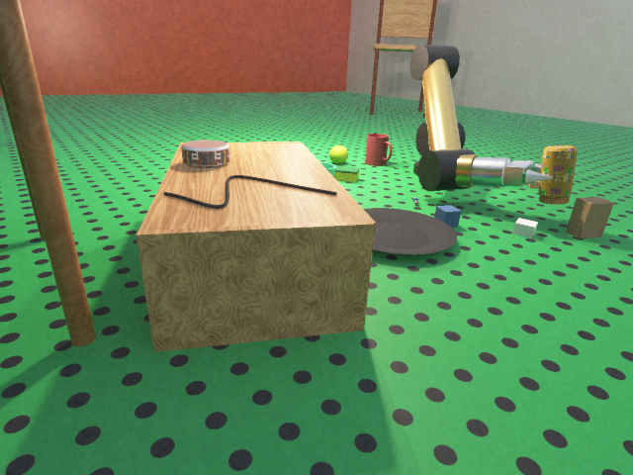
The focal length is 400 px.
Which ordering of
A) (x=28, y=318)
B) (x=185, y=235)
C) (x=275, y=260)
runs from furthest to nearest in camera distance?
(x=28, y=318), (x=275, y=260), (x=185, y=235)

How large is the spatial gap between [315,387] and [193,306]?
0.175 m

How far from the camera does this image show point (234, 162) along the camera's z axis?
0.752 metres

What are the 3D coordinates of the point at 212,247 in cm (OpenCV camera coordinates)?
(-12.0, 1.2, 46.0)

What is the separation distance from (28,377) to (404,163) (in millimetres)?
1311

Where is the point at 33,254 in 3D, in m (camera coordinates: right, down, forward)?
(-0.514, 0.031, 0.723)

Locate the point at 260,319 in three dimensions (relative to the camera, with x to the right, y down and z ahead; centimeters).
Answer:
(-7.2, 10.5, 51.4)

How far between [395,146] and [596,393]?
1.456 metres

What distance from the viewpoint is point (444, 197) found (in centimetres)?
113.6

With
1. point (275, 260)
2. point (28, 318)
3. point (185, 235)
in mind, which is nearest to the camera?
point (185, 235)

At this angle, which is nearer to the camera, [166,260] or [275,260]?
[166,260]

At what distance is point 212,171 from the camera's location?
0.687m

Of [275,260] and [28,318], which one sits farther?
[28,318]

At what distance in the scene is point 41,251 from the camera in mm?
735

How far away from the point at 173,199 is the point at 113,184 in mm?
695

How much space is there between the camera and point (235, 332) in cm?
51.4

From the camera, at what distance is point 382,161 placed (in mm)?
1446

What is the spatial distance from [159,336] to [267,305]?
13.7 centimetres

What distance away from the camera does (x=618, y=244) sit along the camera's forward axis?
0.871m

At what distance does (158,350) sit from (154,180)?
793mm

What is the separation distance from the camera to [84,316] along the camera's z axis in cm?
49.4

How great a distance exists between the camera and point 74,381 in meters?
0.451
